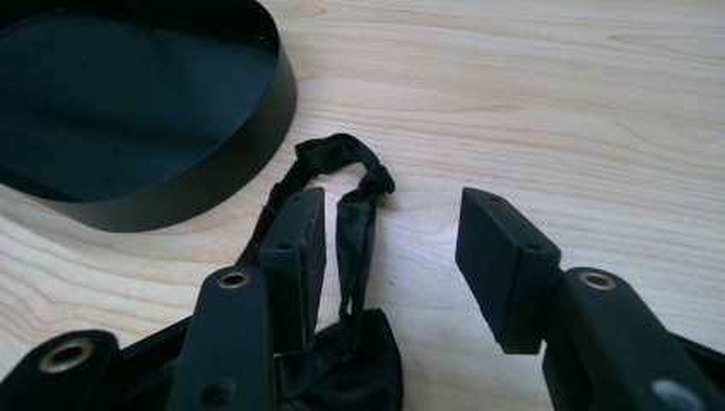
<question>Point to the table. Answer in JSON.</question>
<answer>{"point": [554, 103]}</answer>
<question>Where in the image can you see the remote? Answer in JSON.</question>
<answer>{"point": null}</answer>
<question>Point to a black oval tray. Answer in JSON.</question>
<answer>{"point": [206, 180]}</answer>
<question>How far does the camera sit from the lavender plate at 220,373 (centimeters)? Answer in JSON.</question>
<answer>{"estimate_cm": null}</answer>
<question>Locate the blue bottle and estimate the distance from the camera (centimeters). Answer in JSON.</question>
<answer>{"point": null, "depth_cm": null}</answer>
